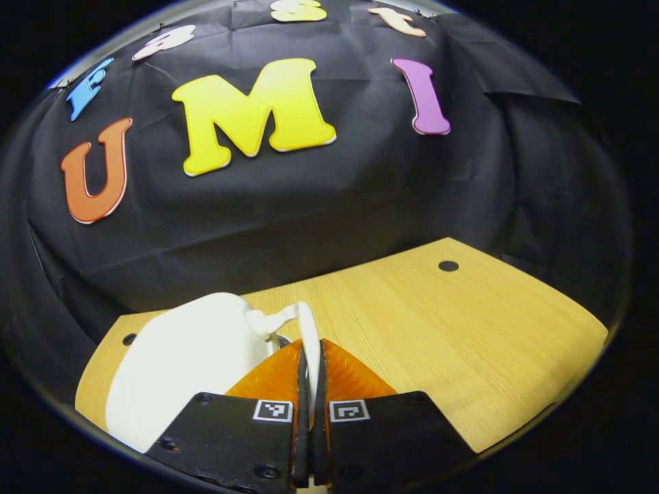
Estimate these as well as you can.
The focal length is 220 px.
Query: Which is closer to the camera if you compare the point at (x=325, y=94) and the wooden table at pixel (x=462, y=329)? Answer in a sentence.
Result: The wooden table at pixel (x=462, y=329) is nearer the lens.
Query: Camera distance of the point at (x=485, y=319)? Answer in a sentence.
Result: The camera is 10.9 inches from the point at (x=485, y=319).
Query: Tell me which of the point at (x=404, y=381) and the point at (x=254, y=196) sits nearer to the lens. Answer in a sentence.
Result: The point at (x=404, y=381) is closest.
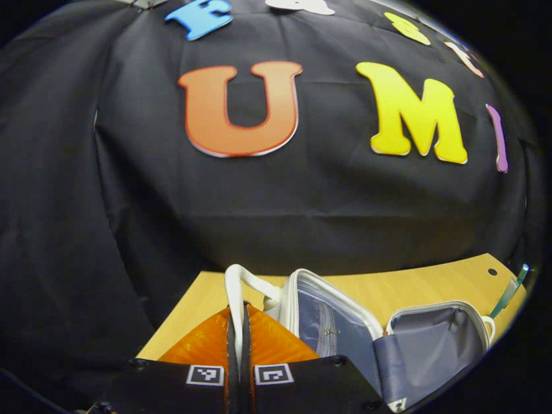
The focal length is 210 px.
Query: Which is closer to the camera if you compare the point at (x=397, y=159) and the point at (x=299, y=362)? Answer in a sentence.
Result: The point at (x=299, y=362) is nearer the lens.
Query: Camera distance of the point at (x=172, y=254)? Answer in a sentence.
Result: The camera is 18.8 inches from the point at (x=172, y=254).
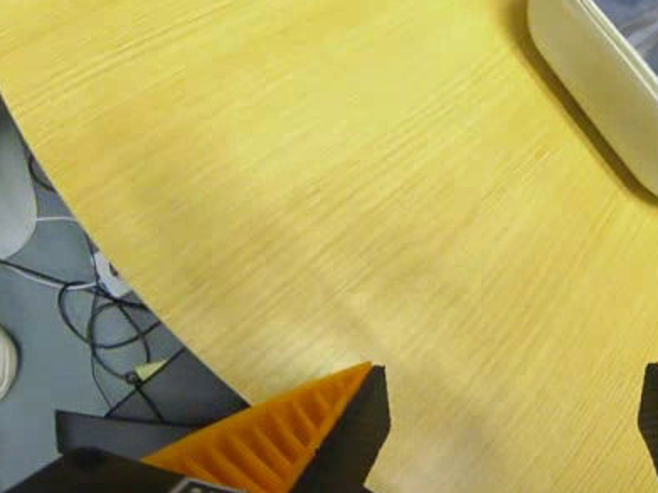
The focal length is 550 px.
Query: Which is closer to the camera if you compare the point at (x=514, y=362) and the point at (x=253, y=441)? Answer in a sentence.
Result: The point at (x=253, y=441) is nearer the lens.
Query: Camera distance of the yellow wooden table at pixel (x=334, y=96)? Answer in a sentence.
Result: The camera is 9.5 inches from the yellow wooden table at pixel (x=334, y=96).
